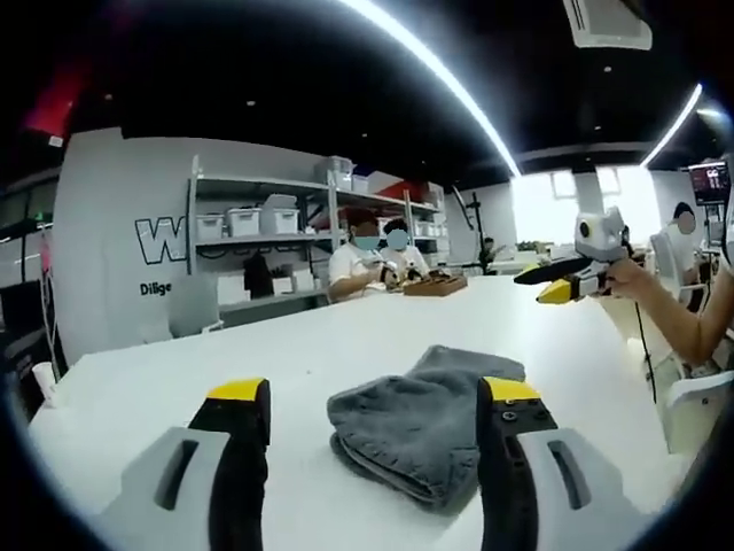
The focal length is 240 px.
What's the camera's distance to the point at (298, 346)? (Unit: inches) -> roughly 24.0 in
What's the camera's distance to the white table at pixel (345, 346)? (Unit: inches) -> roughly 23.3 in
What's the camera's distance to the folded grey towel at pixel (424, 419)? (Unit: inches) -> roughly 8.3 in
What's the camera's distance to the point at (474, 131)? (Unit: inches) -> roughly 127.5 in
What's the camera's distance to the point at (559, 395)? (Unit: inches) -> roughly 9.4 in
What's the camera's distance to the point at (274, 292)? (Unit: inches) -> roughly 92.9 in
